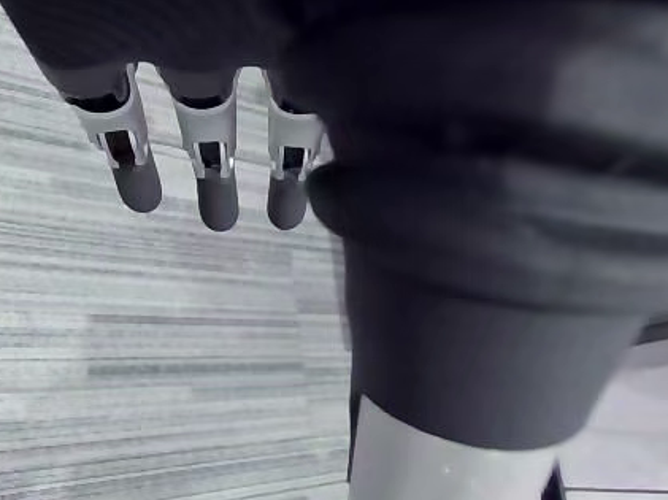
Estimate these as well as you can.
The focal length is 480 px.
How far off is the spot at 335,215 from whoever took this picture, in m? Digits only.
0.065
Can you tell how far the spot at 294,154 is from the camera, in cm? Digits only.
14.9
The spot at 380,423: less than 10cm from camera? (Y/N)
Y
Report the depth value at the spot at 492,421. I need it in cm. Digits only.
6.0
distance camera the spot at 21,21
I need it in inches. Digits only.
3.1
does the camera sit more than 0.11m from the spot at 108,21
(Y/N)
N
